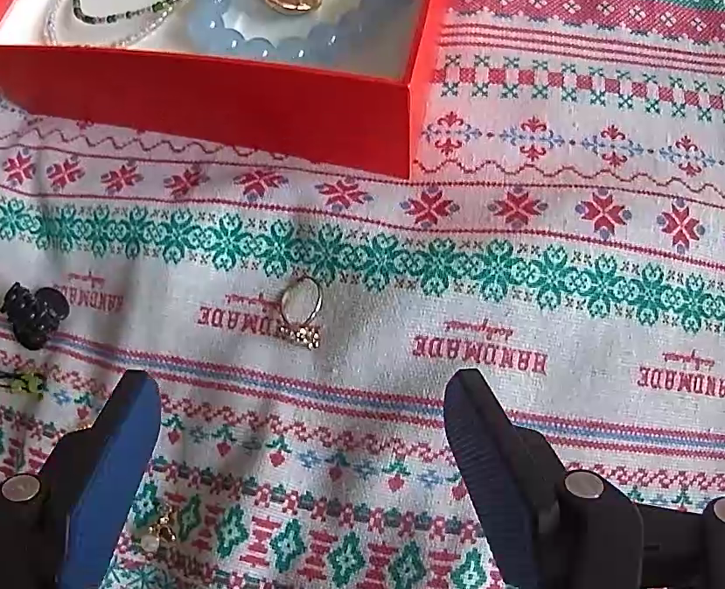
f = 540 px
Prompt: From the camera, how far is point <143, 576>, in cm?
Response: About 15.1 cm.

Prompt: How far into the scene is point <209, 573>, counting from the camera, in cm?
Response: Looks like 14.2 cm.

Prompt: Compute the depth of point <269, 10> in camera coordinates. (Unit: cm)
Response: Roughly 15.8 cm.

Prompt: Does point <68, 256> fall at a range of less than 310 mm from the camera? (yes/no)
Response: yes

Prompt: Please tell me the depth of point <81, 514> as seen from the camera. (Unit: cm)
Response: Approximately 6.9 cm.

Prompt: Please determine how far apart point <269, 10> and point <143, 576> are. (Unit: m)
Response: That's roughly 0.193 m.

